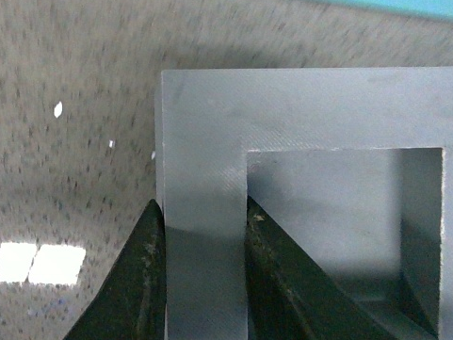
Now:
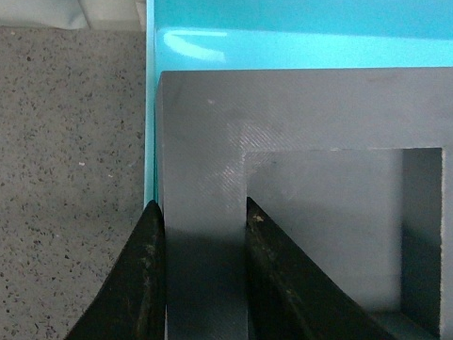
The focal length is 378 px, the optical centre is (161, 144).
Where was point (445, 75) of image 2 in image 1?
moved
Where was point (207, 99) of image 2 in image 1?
moved
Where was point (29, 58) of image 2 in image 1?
out of view
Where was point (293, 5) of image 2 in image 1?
out of view
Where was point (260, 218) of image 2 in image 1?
on the gripper
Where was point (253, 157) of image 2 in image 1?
moved
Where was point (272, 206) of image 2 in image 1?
moved
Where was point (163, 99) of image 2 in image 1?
moved
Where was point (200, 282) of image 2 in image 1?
moved
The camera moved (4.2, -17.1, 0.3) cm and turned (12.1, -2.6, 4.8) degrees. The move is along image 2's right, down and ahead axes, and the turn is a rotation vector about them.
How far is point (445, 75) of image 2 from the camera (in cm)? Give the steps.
Match in image 1: it moved, so can't triangulate
Depth ≈ 9.2 cm
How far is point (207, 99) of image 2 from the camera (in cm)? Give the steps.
Match in image 1: it moved, so can't triangulate
Depth ≈ 8.9 cm
